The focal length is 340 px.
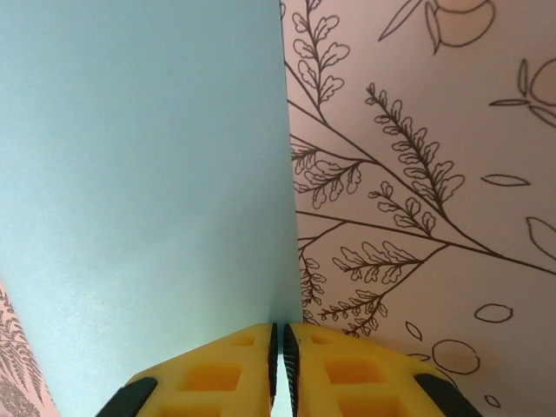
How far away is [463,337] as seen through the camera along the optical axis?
0.226 feet

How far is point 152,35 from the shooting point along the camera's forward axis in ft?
0.240

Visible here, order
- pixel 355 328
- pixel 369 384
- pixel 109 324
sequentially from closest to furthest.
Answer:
1. pixel 369 384
2. pixel 355 328
3. pixel 109 324

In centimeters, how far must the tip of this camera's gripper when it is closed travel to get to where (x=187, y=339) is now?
3.3

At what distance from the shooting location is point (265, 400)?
0.064m

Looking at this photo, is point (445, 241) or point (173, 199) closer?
point (445, 241)

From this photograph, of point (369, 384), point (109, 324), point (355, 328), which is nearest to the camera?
point (369, 384)

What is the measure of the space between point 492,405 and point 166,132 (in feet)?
0.310

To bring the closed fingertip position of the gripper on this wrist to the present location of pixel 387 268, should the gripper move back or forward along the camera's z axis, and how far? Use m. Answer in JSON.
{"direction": "back", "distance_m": 0.021}

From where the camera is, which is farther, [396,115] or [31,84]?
[31,84]

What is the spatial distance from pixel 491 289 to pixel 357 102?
0.142 ft

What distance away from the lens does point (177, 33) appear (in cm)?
7.1

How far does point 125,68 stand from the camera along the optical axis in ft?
0.258

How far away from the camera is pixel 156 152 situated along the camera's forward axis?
84 millimetres

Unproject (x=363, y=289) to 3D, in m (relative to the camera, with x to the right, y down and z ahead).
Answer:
(0.019, 0.018, 0.077)

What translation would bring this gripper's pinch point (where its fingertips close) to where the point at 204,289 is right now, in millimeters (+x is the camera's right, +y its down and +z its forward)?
(-22, -13, 1)

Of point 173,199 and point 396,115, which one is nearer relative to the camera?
point 396,115

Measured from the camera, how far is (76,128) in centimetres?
9.1

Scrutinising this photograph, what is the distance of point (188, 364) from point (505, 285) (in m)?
0.063

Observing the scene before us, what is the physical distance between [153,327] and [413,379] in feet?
0.267

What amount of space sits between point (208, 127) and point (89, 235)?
57 millimetres

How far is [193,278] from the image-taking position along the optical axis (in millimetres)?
95

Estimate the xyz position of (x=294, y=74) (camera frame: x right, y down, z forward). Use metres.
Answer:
(0.003, -0.027, 0.067)

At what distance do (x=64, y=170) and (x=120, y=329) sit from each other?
2.21 inches

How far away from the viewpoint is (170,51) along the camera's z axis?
73 mm

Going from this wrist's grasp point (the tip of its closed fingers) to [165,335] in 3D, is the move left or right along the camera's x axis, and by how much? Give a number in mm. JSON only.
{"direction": "left", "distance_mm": 38}

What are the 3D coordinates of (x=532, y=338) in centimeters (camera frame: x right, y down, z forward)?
(4.7, 2.4, 6.3)
